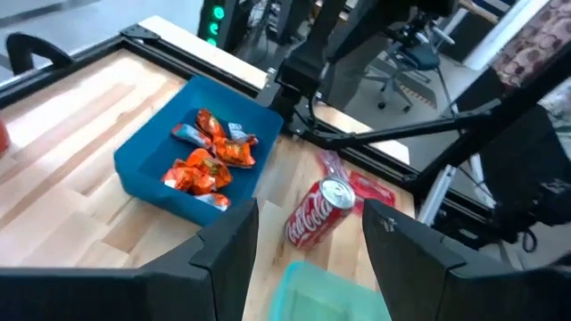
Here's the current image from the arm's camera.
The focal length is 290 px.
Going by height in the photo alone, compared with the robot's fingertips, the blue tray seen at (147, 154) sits higher.
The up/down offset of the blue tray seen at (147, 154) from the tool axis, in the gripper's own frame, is 0.09m down.
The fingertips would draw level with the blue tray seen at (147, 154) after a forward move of 0.34m.
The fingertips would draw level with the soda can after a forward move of 0.25m.
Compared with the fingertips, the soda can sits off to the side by 0.04m right.
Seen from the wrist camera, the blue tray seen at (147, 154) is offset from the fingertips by 0.23m left.
